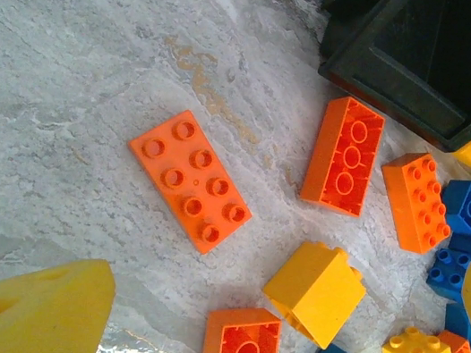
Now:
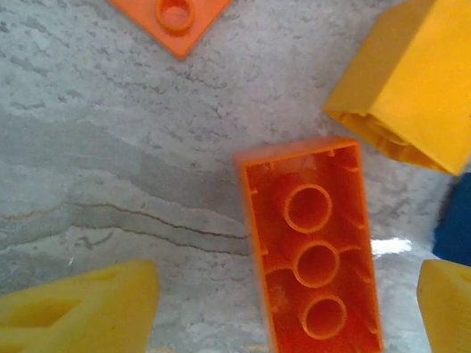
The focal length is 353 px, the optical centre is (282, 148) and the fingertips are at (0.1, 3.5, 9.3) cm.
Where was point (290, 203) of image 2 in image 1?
[239, 350]
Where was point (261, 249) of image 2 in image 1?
out of view
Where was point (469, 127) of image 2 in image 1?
[334, 324]
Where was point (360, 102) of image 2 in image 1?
[286, 300]
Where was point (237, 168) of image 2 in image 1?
[211, 322]
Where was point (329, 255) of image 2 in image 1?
out of view
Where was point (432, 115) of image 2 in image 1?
[319, 316]
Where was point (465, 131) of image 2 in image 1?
[332, 326]
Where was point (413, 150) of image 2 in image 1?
[305, 329]
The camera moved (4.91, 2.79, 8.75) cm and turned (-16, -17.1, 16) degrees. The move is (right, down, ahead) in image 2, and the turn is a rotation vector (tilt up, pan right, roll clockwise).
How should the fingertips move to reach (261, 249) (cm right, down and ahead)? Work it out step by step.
Same point in image 1: out of view, so can't triangulate
Estimated depth ≈ 9.1 cm
Right of the camera = (x - centre x) · depth / focal length = (261 - 282) · 9.1 / 353 = -0.5 cm
Down from the camera = (y - centre y) · depth / focal length = (249 - 148) · 9.1 / 353 = 2.6 cm
Offset = (right, down, depth) - fingertips = (-0.5, 2.6, 9.1) - (0.1, 3.5, 9.3) = (-0.6, -0.9, -0.2) cm
Between the fingers? yes
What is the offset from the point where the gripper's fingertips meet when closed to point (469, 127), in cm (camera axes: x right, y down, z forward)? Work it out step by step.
Same point in image 1: (334, 324)
Lens distortion: too large to triangulate
Estimated depth ≈ 9.0 cm
Right of the camera = (x - centre x) · depth / focal length = (469 - 282) · 9.0 / 353 = 4.8 cm
Down from the camera = (y - centre y) · depth / focal length = (127 - 148) · 9.0 / 353 = -0.5 cm
Offset = (right, down, depth) - fingertips = (4.8, -0.5, 9.0) - (0.1, 3.5, 9.3) = (4.7, -4.0, -0.3) cm
Between the fingers? no
